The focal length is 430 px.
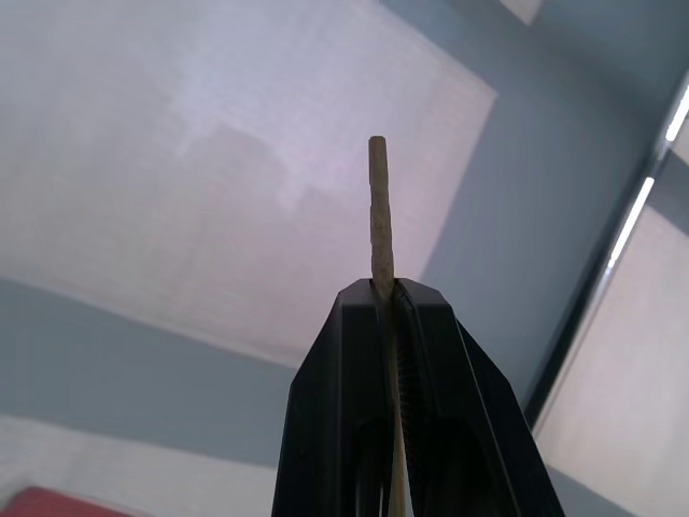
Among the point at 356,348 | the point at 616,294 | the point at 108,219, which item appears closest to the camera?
the point at 356,348

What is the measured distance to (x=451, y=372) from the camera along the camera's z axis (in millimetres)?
67

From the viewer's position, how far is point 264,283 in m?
0.71

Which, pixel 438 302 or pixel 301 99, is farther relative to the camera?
pixel 301 99

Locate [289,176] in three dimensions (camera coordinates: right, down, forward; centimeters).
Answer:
(-9.1, -13.9, 69.4)

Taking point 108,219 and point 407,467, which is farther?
point 108,219

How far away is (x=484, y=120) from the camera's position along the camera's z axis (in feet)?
2.55

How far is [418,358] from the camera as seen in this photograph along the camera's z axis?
7.0 cm

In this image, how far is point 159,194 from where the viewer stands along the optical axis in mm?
643

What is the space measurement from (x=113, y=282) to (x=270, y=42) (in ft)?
1.44

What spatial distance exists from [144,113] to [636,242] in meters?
0.97

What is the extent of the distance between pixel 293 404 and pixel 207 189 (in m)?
0.64

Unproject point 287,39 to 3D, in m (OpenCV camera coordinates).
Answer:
(-0.088, -0.346, 0.657)

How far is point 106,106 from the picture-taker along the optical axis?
607 mm

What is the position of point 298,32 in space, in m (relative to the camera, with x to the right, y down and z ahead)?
(-0.072, -0.357, 0.660)

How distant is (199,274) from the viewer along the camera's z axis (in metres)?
0.68

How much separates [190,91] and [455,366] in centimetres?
67.6

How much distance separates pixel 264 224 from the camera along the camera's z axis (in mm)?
695

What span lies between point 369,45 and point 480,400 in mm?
734

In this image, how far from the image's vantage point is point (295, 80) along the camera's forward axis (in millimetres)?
672

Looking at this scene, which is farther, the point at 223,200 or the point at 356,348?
the point at 223,200

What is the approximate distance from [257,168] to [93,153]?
236mm

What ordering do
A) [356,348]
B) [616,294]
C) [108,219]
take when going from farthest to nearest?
[616,294] > [108,219] > [356,348]
